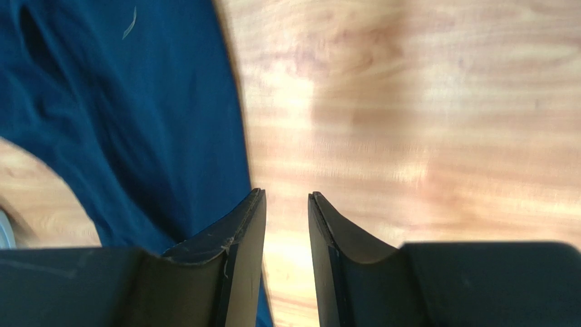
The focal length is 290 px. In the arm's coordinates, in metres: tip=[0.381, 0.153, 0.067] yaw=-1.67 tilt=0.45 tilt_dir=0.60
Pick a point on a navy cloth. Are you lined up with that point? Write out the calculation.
Navy cloth: pixel (120, 106)
Spot straight below the gripper: (309, 149)
Offset right in the image ≈ -0.147 m
Offset up in the image ≈ 0.016 m
Image right, in the arm's axes = (cos(yaw), sin(yaw)) = (cos(-1.67), sin(-1.67)) = (-0.099, -0.995)
Image up, in the arm's axes = (-sin(yaw), cos(yaw)) = (0.995, -0.099)
Move = offset right · image right + offset up · image up = -0.147 · (-0.099, -0.995) + 0.016 · (0.995, -0.099) = (0.030, 0.145) m
New position = tip + move = (0.381, 0.153) + (0.030, 0.145) = (0.411, 0.298) m
Length of the move = √(0.030² + 0.145²) = 0.148 m
Lined up (within 0.02 m)? 0.148 ≥ 0.02, so no
